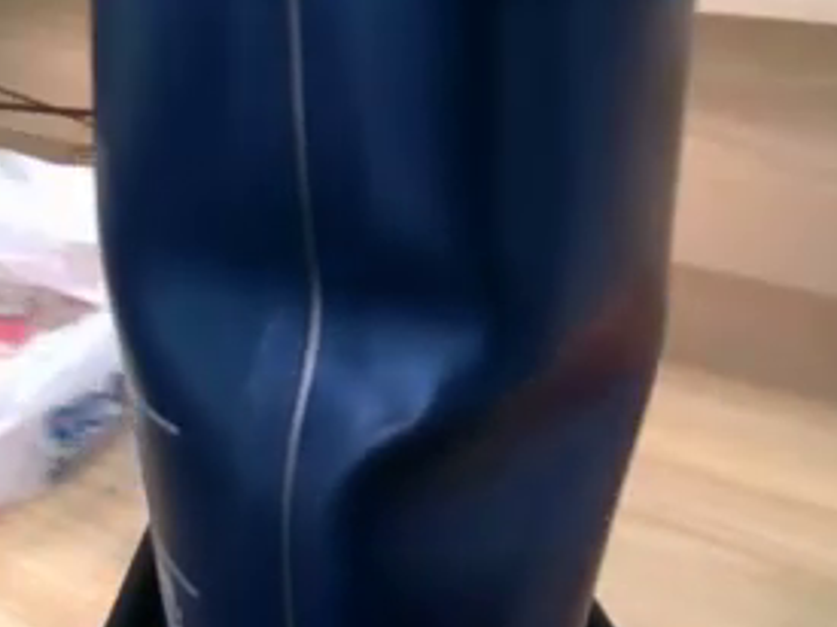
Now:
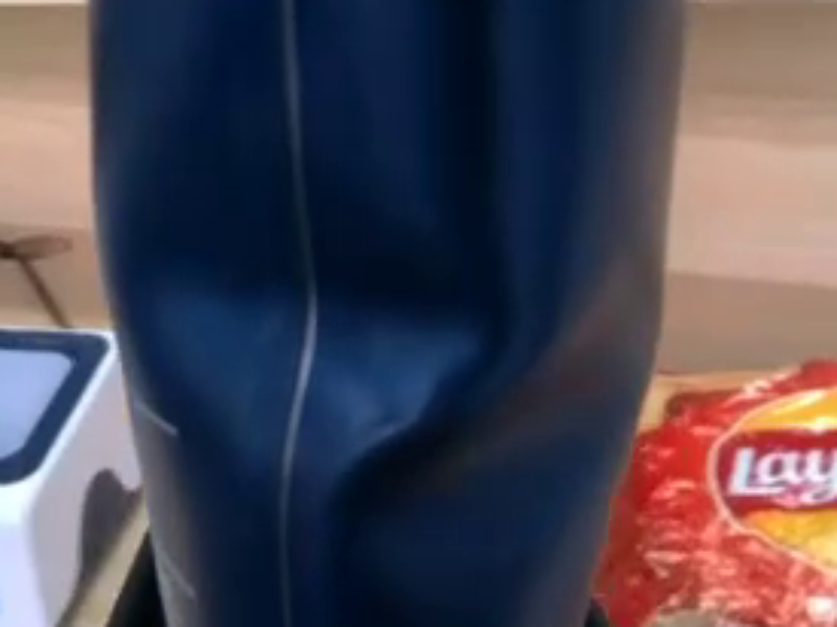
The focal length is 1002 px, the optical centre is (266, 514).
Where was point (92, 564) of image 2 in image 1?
hidden
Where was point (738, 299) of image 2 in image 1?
out of view
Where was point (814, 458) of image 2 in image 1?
out of view
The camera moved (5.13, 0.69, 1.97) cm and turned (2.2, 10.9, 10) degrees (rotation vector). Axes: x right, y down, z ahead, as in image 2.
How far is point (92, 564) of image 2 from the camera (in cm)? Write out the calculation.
Match in image 1: hidden, so can't triangulate
Estimated depth: about 36.3 cm
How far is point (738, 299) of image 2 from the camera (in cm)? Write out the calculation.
Match in image 1: out of view, so can't triangulate
Estimated depth: about 53.6 cm
